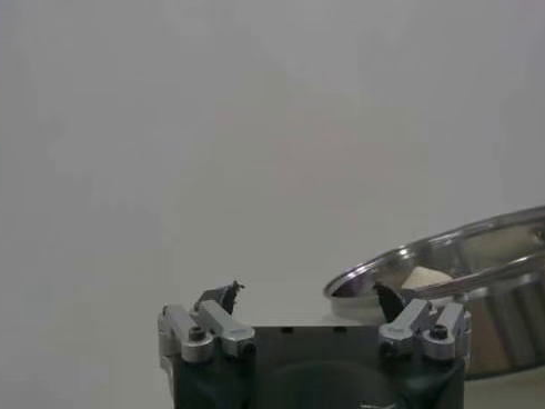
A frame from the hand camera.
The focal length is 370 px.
<question>Does the surface at column 484, row 109 sit beyond the 35 cm mark from the camera?
A) No B) Yes</question>
<answer>B</answer>
<question>Please verify whether the lens is less than 98 cm from the surface at column 138, row 375.
A) Yes B) No</question>
<answer>A</answer>
<question>Judging from the image, how far is the surface at column 251, row 278 from the surface at column 54, row 57?
A) 120.8 cm B) 53.8 cm C) 80.6 cm D) 180.9 cm</question>
<answer>B</answer>
